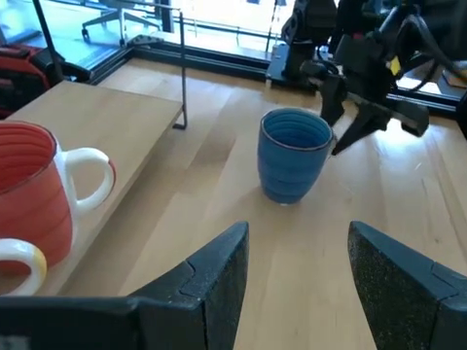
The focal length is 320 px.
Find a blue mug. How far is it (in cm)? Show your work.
Location: (297, 136)
Edges: (288, 203), (299, 109)
Span in pixels = sqrt((299 - 288)^2 + (203 - 109)^2) = 95 px
Real span ≈ 12.1 cm
Distance = focal length * real span / span in pixels = 320 * 12.1 / 95 = 40.8 cm
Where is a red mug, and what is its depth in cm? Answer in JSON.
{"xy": [17, 203], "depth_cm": 20.3}
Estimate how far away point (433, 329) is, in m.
0.060
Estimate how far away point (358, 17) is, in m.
0.996
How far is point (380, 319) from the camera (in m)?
0.081
